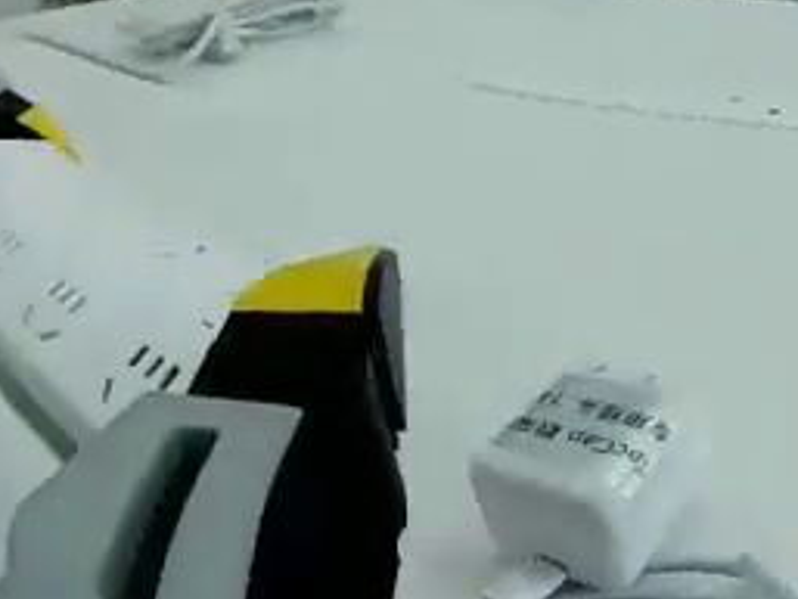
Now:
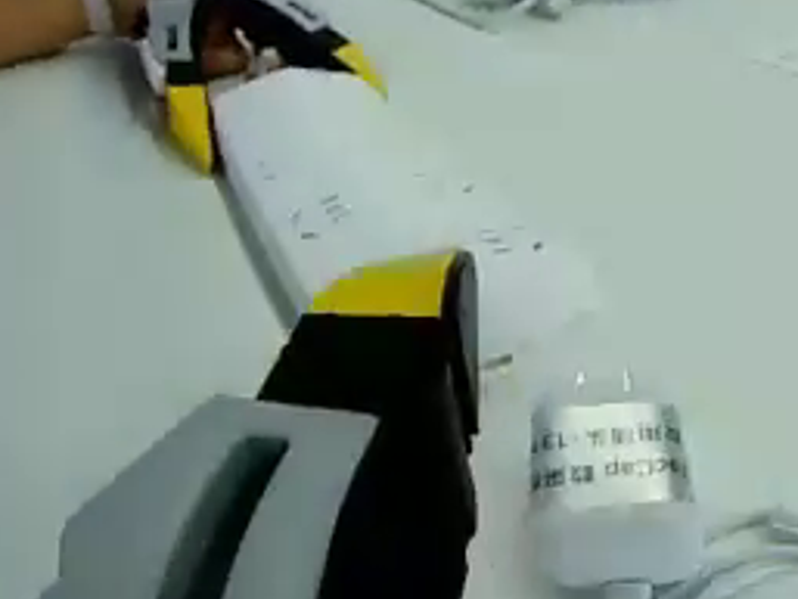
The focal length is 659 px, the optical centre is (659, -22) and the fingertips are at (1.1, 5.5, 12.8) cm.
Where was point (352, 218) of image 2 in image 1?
[89, 306]
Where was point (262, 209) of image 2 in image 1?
out of view
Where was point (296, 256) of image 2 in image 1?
[41, 362]
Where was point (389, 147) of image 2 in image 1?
[100, 217]
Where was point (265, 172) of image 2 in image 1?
out of view
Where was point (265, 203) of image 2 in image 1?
out of view
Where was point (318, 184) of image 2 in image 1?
[41, 271]
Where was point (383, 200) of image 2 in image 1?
[115, 278]
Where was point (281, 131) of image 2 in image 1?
out of view
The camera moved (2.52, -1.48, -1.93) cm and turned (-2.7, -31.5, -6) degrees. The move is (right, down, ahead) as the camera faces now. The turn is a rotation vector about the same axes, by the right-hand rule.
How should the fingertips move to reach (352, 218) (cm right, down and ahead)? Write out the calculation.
Same point in image 1: (89, 306)
Lens distortion: too large to triangulate
Depth ≈ 20.2 cm
Right of the camera ≈ -10.8 cm
Down from the camera ≈ 8.4 cm
Offset = (right, down, depth) - fingertips = (-10.8, 8.4, 20.2) - (1.1, 5.5, 12.8) = (-11.9, 2.9, 7.4) cm
Would the fingertips close on that exact spot? no
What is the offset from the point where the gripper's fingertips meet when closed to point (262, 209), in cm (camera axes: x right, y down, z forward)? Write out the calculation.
Same point in image 1: out of view, so can't triangulate
Depth ≈ 20.7 cm
Right of the camera ≈ -15.2 cm
Down from the camera ≈ 8.8 cm
Offset = (right, down, depth) - fingertips = (-15.2, 8.8, 20.7) - (1.1, 5.5, 12.8) = (-16.3, 3.3, 7.9) cm
Would the fingertips close on that exact spot? no
